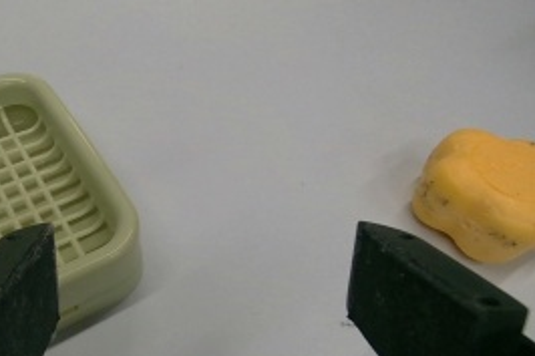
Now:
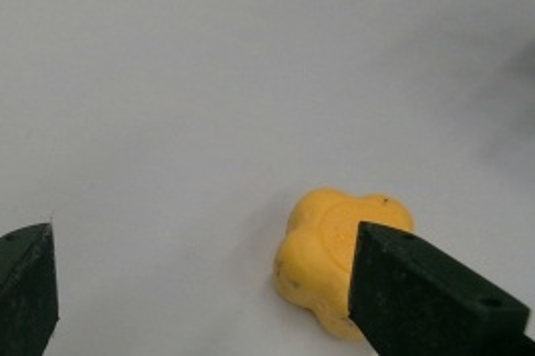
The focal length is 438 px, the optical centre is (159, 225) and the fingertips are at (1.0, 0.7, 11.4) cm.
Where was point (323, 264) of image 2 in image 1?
[476, 183]
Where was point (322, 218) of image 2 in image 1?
[473, 149]
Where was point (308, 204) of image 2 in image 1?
[457, 139]
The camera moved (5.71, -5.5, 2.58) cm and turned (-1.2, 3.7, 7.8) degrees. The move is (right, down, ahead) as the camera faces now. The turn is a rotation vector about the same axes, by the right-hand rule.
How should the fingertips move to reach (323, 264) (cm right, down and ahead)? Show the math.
Match in image 1: (476, 183)
Lens distortion: small
With the camera's turn undone = (476, 183) rotated by (1.2, -3.7, -7.8) degrees = (427, 137)
Disparity in y = 137 - 264 = -127 px
Pixels from centre = 137 - 225 = -88 px
Depth = (focal length * move down - pixels from centre * move ahead) / disparity = (438 * (-5.5) - (-88) * 2.58) / (-127) = (-2409 - (-227.04)) / (-127) = -2181.96 / (-127) = 17.2 cm
Right of the camera = (x - centre x) * depth / focal length = (323 - 159) * 17.2 / 438 = 6.4 cm
Down from the camera = (y - centre y) * depth / focal length = (264 - 225) * 17.2 / 438 = 1.5 cm
From the fingertips = (right, down, depth) - fingertips = (6.4, 1.5, 17.2) - (1.0, 0.7, 11.4) = (5.4, 0.8, 5.8) cm
If I closed now, would that point be between the fingertips? no
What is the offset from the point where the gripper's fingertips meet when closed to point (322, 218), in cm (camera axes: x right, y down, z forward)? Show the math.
Match in image 1: (473, 149)
Lens distortion: small
With the camera's turn undone = (473, 149) rotated by (1.2, -3.7, -7.8) degrees = (420, 104)
Disparity in y = 104 - 218 = -114 px
Pixels from centre = 104 - 225 = -121 px
Depth = (focal length * move down - pixels from centre * move ahead) / disparity = (438 * (-5.5) - (-121) * 2.58) / (-114) = (-2409 - (-312.18)) / (-114) = -2096.82 / (-114) = 18.4 cm
Right of the camera = (x - centre x) * depth / focal length = (322 - 159) * 18.4 / 438 = 6.8 cm
Down from the camera = (y - centre y) * depth / focal length = (218 - 225) * 18.4 / 438 = -0.3 cm
From the fingertips = (right, down, depth) - fingertips = (6.8, -0.3, 18.4) - (1.0, 0.7, 11.4) = (5.8, -1.0, 7.0) cm
If I closed now, would that point be between the fingertips? no
